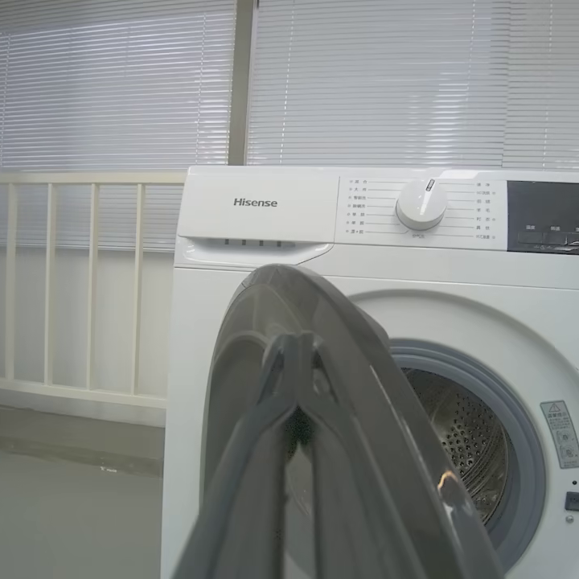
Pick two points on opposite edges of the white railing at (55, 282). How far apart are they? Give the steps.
Real span ≈ 83.6 cm
Opposite edges: (55, 174), (55, 396)
Span in the image = 396 - 174 = 222 px
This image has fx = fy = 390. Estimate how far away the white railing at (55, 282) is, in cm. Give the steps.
Depth = focal length × real span / span in the image = 390 × 83.6 / 222 = 146.9 cm
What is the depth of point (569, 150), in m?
1.22
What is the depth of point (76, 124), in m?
1.50
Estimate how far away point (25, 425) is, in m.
1.47
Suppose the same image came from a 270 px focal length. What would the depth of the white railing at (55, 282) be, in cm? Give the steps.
Depth = focal length × real span / span in the image = 270 × 83.6 / 222 = 101.7 cm
